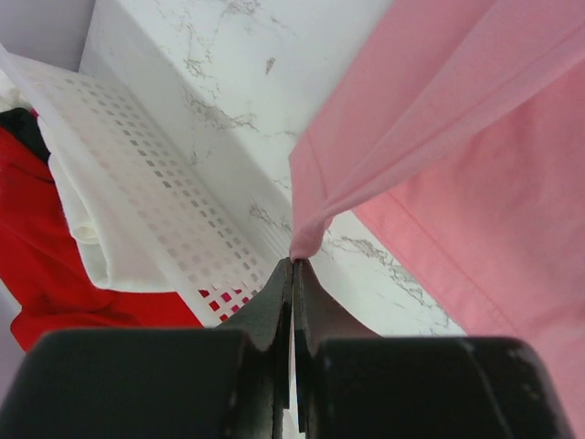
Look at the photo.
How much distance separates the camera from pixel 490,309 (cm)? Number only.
22.2
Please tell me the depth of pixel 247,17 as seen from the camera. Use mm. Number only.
241
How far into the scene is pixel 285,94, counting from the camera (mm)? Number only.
245
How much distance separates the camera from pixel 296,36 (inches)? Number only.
8.9
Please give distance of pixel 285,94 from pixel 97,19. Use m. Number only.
0.205
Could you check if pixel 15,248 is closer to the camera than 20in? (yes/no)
yes
